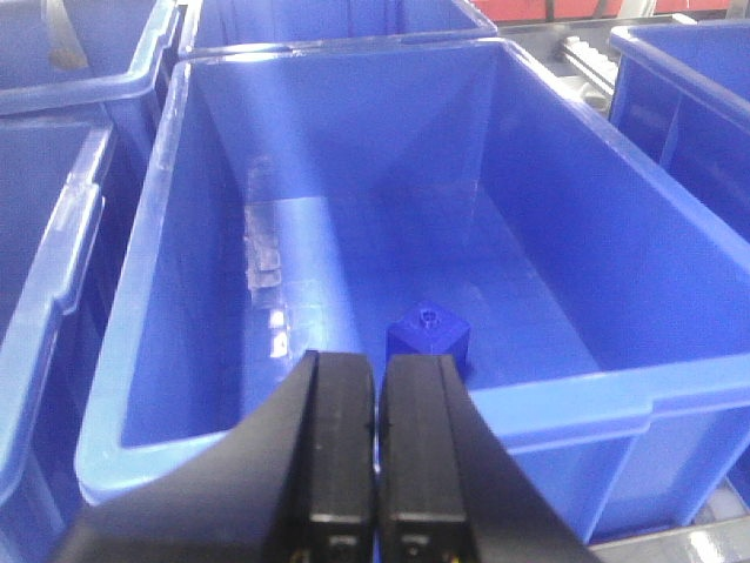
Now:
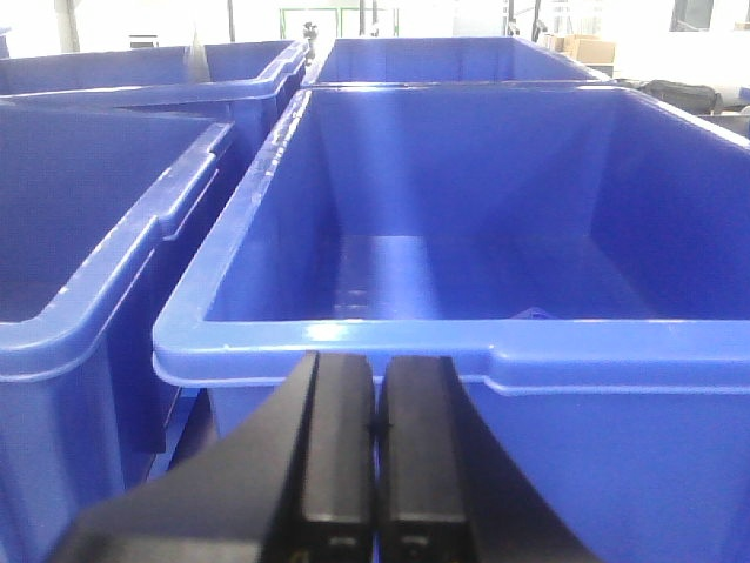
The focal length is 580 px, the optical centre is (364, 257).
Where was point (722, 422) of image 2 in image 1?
[563, 449]
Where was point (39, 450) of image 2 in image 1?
out of view
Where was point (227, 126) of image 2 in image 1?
[106, 133]
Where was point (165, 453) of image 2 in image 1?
hidden
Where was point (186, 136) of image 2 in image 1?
[63, 144]
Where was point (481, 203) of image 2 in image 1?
[377, 161]
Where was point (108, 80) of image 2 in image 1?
out of view
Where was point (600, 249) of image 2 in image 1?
[488, 196]
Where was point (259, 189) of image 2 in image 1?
[152, 243]
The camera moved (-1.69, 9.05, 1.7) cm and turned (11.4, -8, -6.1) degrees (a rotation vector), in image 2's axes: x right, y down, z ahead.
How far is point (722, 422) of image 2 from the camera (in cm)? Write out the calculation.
Same point in image 1: (563, 449)
Lens distortion: small
Corrected for the turn = (563, 449) rotated by (-11.4, 8, 6.1) degrees = (652, 635)
Parallax in y = 635 - 422 = 213 px
Pixels from centre = 635 - 257 = 378 px
Depth = (focal length * move down - pixels from centre * move ahead) / parallax = (580 * 9.05 - 378 * 1.7) / 213 = (5249 - 642.6) / 213 = 4606.4 / 213 = 21.6 cm
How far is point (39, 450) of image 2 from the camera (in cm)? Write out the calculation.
Same point in image 1: out of view, so can't triangulate
Depth ~ 23.4 cm
